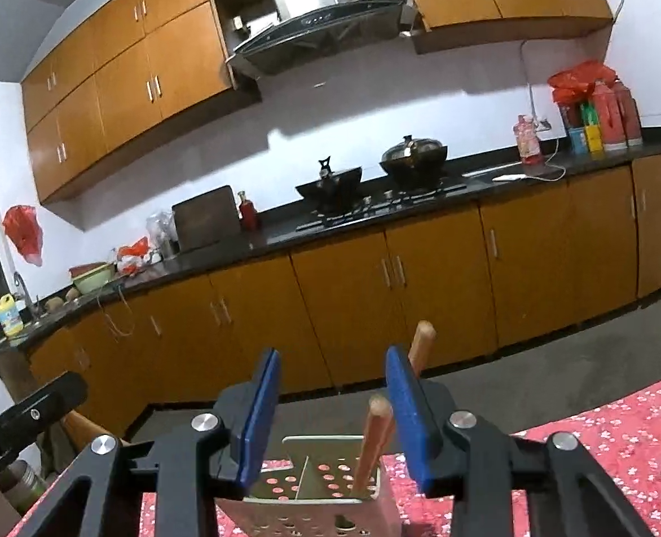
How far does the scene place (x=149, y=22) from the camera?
1.308 metres

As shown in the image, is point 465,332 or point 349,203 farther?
point 349,203

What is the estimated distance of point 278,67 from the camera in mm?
1590

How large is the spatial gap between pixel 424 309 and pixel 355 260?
34.1 centimetres

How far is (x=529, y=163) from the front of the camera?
143.8 centimetres

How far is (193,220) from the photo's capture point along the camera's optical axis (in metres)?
1.915

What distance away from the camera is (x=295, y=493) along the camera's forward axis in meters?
0.258

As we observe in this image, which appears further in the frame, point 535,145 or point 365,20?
point 535,145

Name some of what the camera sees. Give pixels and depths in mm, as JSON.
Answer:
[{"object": "perforated metal utensil holder", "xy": [318, 516], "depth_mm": 194}]

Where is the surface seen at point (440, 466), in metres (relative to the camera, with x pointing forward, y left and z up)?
(0.068, -0.025, -0.046)

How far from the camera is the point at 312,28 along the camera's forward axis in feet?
4.016

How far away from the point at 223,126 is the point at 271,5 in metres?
0.779

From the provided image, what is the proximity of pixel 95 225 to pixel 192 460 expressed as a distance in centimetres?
266.8

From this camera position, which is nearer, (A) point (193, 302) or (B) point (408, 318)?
(B) point (408, 318)

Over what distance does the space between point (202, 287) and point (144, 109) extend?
0.975 meters

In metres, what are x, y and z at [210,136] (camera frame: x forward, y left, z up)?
(1.832, 0.695, 0.764)

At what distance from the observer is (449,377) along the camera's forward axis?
1395 millimetres

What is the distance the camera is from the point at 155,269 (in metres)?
1.696
